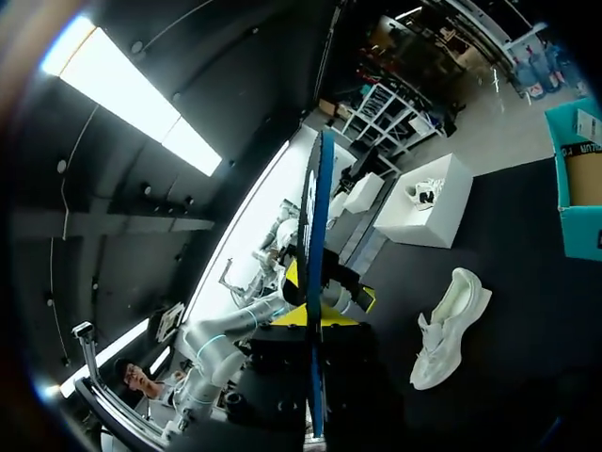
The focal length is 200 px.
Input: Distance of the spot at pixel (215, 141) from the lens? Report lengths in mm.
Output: It's roughly 3172 millimetres from the lens.
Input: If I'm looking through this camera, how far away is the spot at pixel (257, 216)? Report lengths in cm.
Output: Maybe 471.3 centimetres.
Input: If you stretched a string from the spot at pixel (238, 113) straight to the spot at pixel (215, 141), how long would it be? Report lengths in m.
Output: Roughly 0.716 metres in a straight line.
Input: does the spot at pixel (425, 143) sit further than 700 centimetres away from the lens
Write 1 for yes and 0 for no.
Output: 0
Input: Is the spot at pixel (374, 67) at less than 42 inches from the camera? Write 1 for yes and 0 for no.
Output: 0
